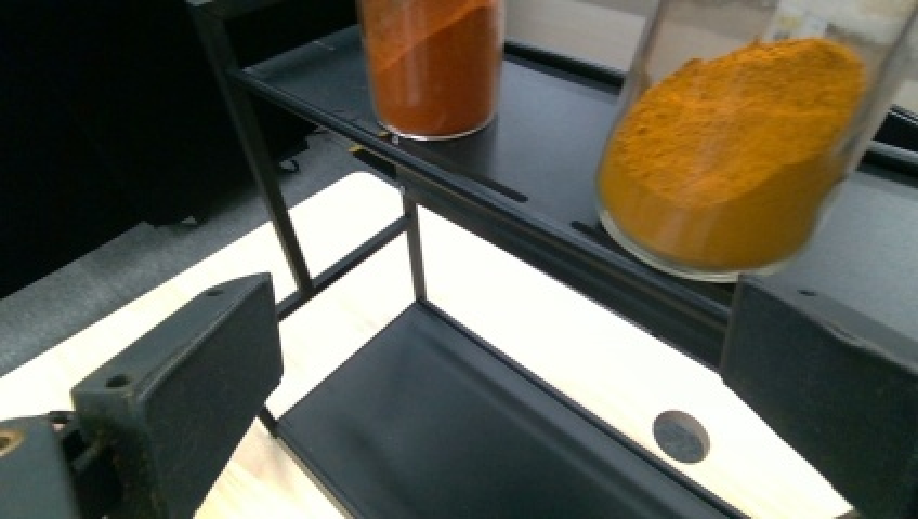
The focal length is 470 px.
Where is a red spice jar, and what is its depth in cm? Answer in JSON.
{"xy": [434, 65], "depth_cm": 18.5}
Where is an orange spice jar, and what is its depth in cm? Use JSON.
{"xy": [735, 152], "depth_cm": 11.2}
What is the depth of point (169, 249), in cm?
139.1
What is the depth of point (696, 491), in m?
0.359
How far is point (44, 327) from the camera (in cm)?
116.9
